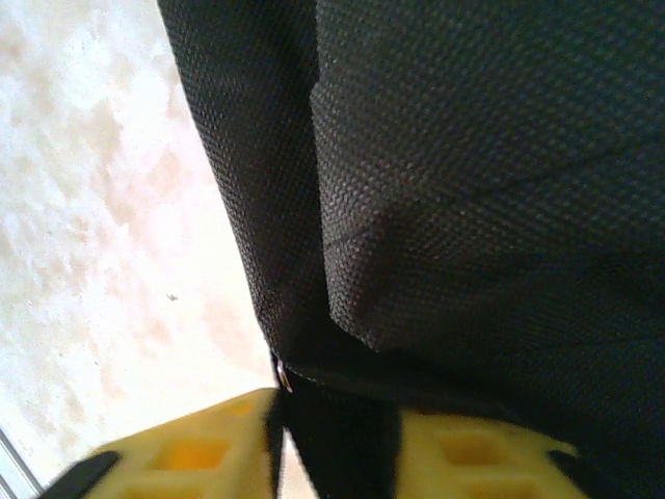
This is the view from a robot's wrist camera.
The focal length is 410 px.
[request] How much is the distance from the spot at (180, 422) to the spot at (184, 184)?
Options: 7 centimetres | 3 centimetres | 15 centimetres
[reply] 15 centimetres
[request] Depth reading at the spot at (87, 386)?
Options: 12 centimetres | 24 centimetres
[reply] 24 centimetres
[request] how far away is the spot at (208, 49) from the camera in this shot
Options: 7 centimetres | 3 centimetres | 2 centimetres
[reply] 7 centimetres
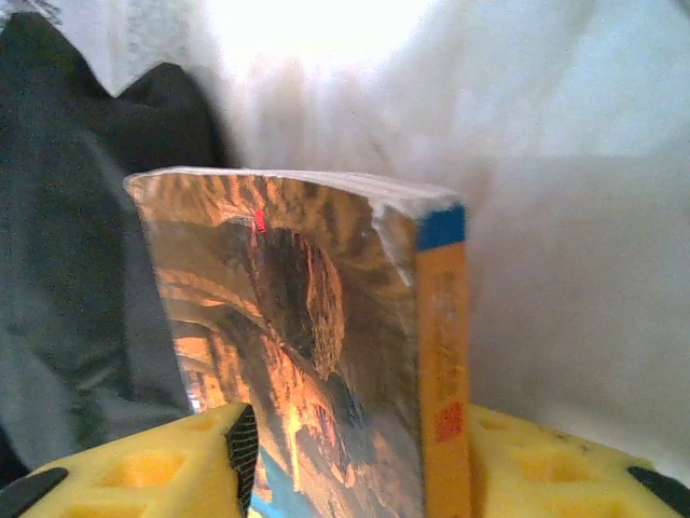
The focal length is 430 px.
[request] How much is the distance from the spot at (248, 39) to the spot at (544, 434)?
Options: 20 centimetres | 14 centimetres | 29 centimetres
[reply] 20 centimetres
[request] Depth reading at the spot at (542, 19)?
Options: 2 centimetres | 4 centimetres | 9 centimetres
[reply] 9 centimetres
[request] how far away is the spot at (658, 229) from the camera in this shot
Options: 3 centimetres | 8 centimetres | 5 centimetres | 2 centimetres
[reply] 8 centimetres
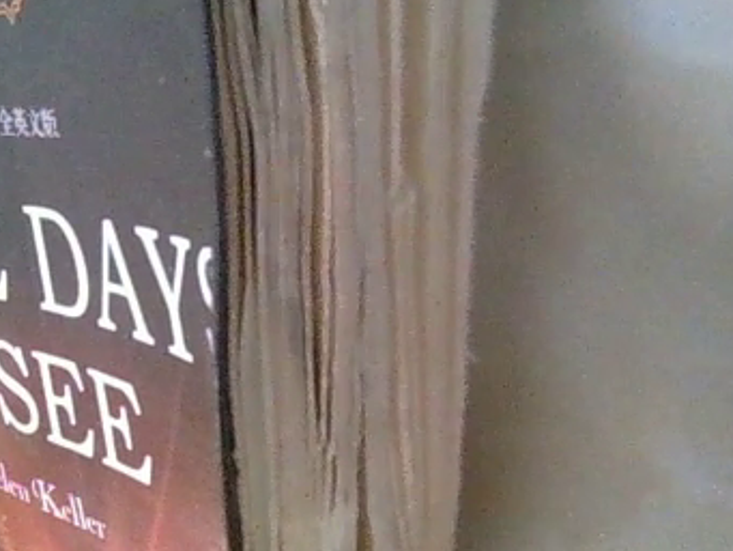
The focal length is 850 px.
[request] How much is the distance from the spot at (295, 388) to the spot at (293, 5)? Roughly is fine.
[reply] 3 centimetres
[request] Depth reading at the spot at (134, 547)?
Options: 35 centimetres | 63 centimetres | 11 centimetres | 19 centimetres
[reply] 11 centimetres
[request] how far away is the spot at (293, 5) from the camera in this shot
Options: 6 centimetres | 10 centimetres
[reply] 6 centimetres
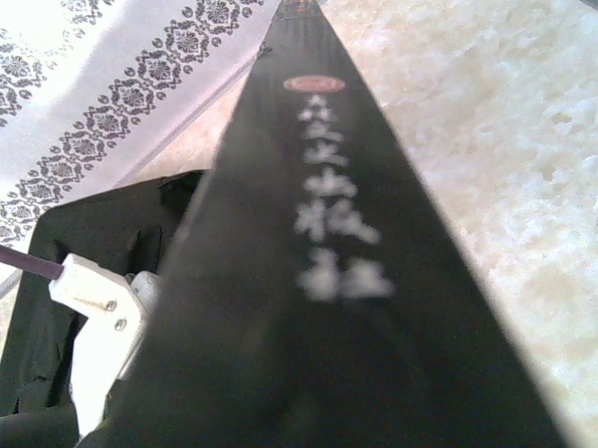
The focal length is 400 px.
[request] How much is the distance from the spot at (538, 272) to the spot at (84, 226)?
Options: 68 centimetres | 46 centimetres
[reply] 46 centimetres
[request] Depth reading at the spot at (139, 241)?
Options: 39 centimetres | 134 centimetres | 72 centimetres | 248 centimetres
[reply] 39 centimetres
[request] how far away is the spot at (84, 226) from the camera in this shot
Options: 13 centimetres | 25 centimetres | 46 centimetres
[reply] 46 centimetres
